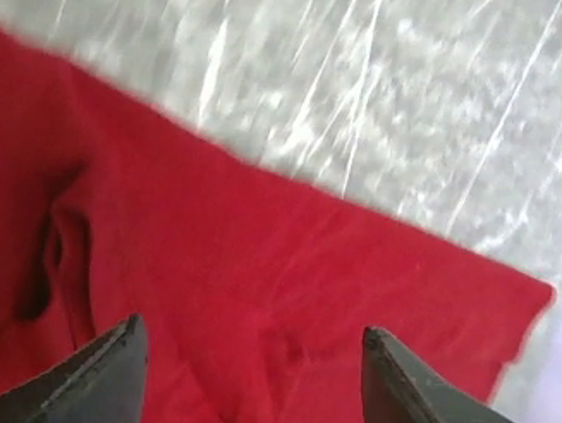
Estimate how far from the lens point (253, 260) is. ~29.9 cm
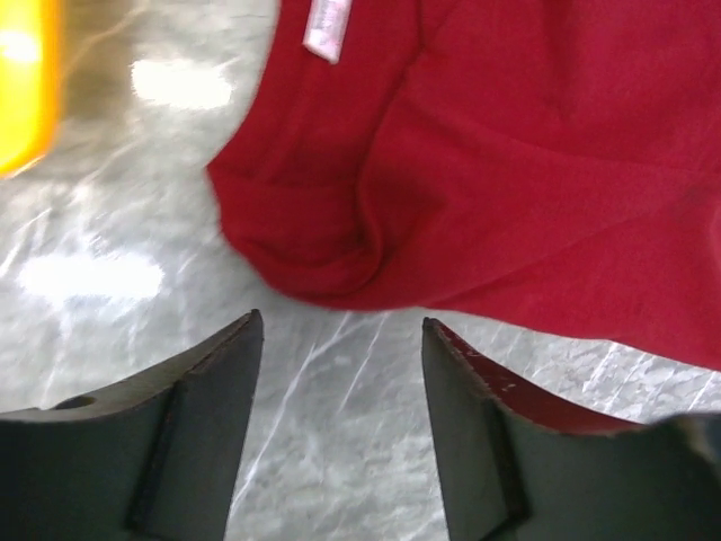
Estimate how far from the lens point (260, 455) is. ~22.8 cm
